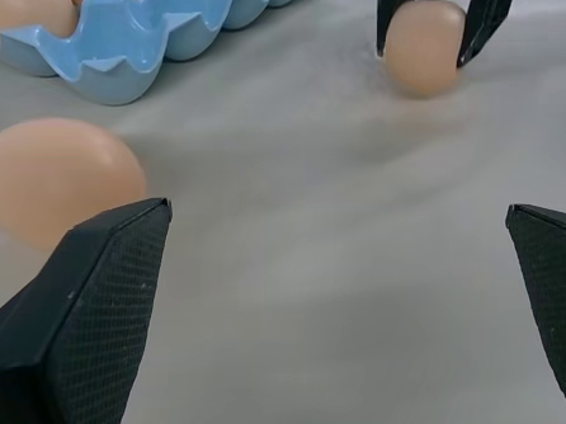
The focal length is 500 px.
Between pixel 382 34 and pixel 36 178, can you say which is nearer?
pixel 36 178

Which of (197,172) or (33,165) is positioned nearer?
(33,165)

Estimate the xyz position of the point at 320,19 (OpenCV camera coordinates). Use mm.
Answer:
(22, -116, 298)

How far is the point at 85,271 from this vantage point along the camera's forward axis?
0.070m

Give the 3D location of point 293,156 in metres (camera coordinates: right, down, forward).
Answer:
(0.004, -0.021, 0.194)

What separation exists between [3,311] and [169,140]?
5.60 inches

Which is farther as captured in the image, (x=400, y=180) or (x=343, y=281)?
(x=400, y=180)

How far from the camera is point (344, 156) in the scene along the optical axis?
0.640 ft

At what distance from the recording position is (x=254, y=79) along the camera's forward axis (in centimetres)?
24.2

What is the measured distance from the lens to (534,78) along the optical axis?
24.7 cm

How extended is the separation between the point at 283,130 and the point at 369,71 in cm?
7.0

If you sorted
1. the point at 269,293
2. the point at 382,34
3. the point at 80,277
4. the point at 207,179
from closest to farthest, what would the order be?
1. the point at 80,277
2. the point at 269,293
3. the point at 207,179
4. the point at 382,34

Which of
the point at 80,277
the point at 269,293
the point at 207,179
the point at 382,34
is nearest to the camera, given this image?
the point at 80,277

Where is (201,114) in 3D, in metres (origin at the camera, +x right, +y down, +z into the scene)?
(-0.035, -0.042, 0.217)

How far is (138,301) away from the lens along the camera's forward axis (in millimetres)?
87

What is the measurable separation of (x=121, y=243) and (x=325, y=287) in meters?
0.079

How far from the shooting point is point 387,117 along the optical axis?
217 mm

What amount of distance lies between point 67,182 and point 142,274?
2.75 inches

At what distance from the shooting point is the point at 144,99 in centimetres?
22.5

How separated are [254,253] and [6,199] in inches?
2.89

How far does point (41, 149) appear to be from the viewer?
14.6 cm

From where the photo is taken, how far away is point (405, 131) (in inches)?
8.23
